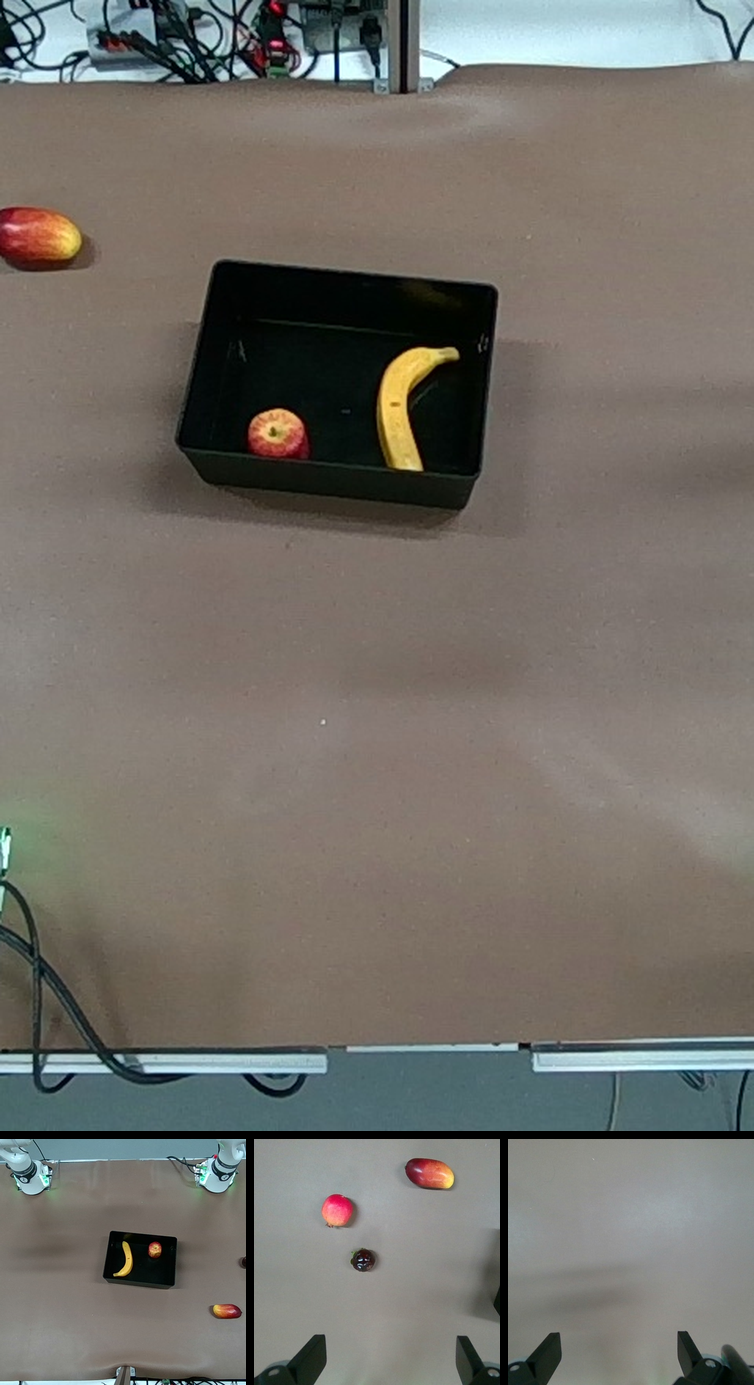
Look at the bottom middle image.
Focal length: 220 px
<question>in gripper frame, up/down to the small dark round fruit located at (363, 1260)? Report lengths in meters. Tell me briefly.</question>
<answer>You need 0.03 m up.</answer>
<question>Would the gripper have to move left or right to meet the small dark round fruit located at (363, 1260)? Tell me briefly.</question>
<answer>Left, that's it.</answer>
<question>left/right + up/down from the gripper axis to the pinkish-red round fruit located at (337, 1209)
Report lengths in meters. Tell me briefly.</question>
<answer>I'd say 0.15 m left and 0.16 m up.</answer>
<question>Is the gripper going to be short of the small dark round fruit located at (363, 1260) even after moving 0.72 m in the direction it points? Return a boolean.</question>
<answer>False</answer>
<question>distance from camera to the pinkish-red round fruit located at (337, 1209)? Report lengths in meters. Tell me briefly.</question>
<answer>It's about 0.53 m away.</answer>
